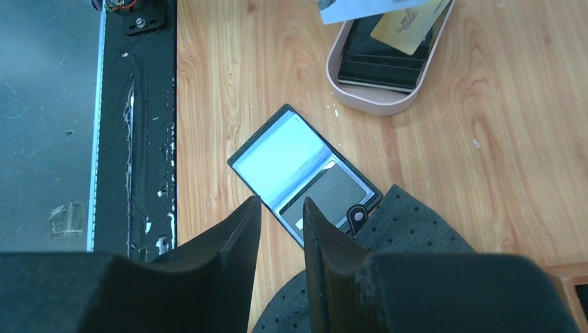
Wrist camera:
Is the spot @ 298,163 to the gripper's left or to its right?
right
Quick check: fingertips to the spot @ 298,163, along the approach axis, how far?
140 mm
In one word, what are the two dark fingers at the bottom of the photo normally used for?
Gripping
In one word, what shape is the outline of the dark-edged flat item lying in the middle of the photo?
Rectangle
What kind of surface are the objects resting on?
They are resting on a light brown surface with a wood grain.
